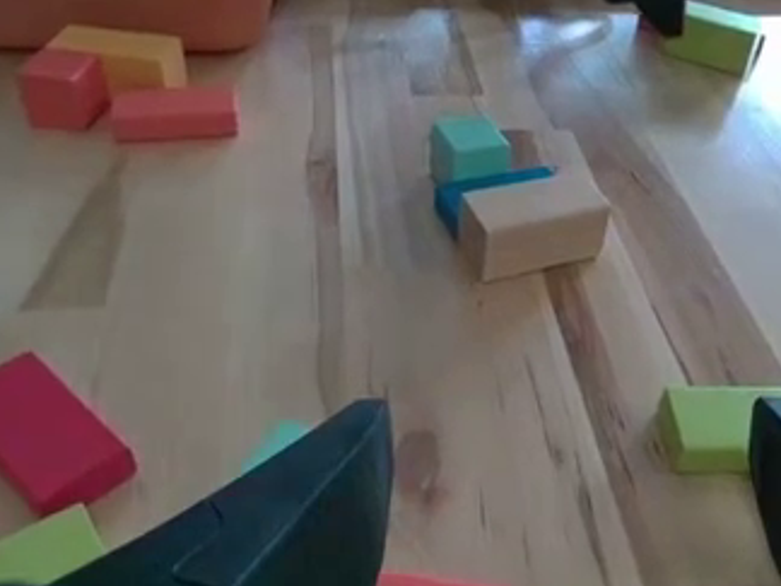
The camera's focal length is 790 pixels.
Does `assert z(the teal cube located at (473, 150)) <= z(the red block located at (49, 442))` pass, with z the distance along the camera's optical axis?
no
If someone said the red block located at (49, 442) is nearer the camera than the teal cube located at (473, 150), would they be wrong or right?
right
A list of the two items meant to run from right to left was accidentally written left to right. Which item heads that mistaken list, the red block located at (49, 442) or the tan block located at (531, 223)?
the red block
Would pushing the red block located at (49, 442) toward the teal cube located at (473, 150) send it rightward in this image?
yes
